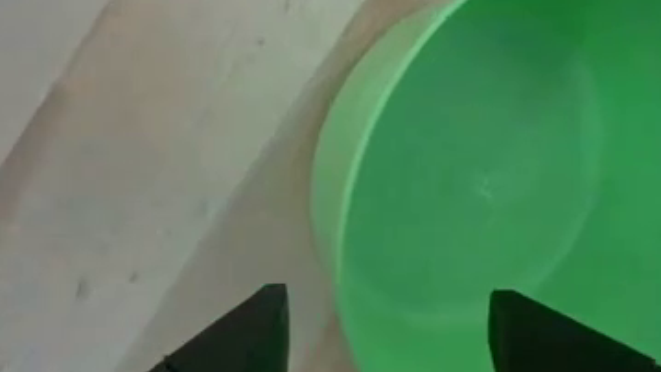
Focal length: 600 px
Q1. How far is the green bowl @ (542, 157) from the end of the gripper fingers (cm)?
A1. 9.4 cm.

